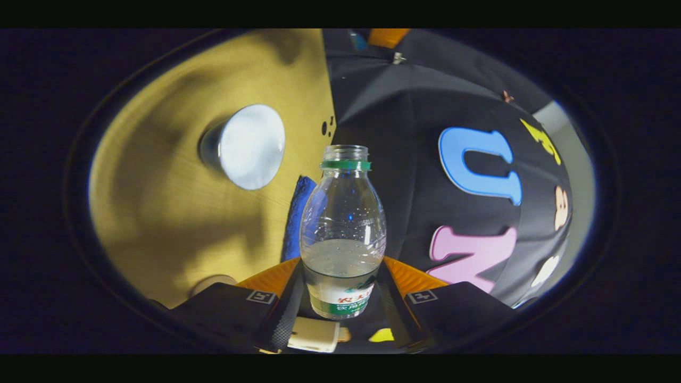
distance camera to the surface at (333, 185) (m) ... 0.109
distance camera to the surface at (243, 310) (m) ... 0.059
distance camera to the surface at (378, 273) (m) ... 0.127
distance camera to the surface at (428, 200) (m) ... 0.526
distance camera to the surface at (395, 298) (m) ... 0.085
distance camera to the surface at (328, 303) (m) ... 0.123
